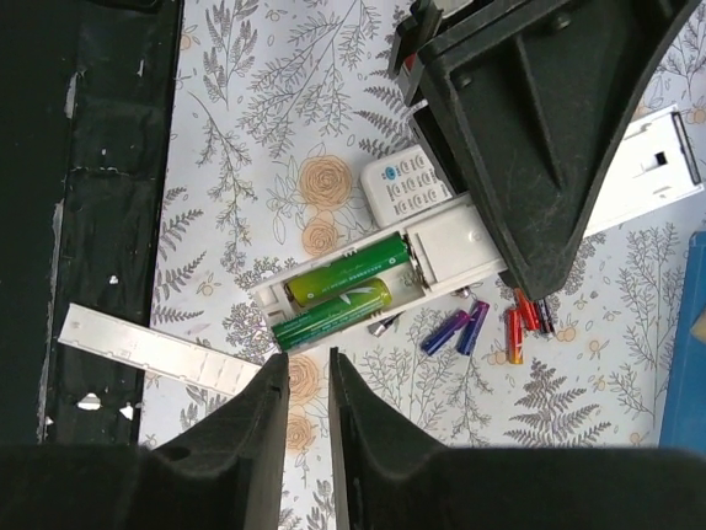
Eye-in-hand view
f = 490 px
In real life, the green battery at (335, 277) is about 4.3 cm long.
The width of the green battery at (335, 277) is 1.0 cm.
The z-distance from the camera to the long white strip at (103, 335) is 34.3 cm.
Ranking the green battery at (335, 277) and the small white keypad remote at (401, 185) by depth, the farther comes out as the small white keypad remote.
